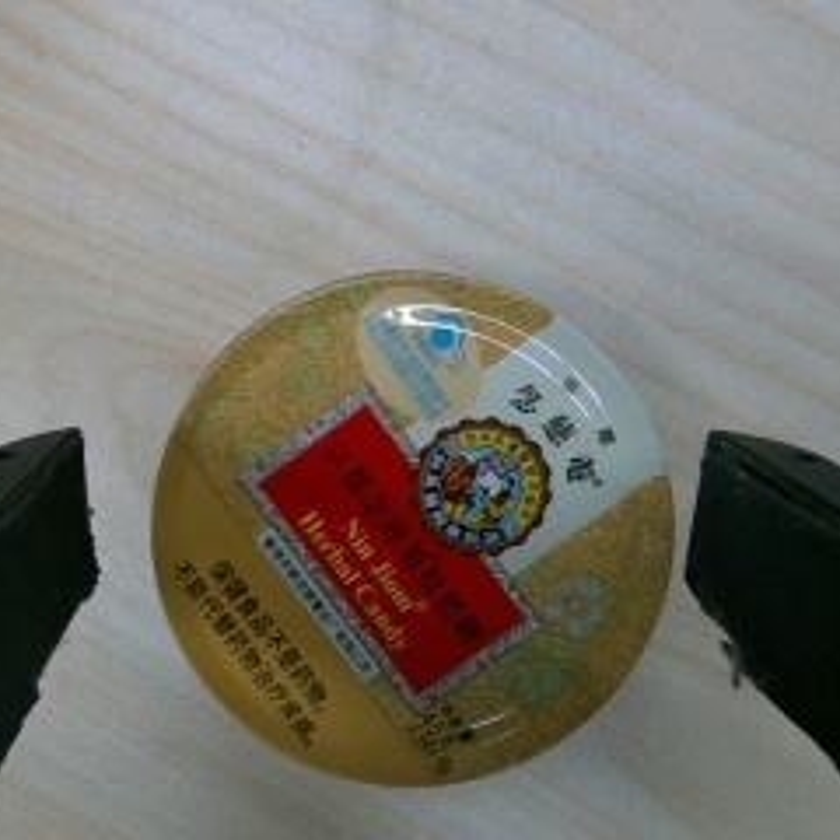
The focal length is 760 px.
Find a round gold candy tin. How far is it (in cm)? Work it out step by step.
Location: (411, 516)
Edges: (155, 528), (670, 528)
Apparent size = 670 − 155 = 515 px
Real size ≈ 6.8 cm
Depth = focal length × real size / apparent size = 760 × 6.8 / 515 = 10.0 cm
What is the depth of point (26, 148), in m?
0.122
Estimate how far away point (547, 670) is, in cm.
10.2
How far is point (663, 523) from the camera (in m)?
0.100
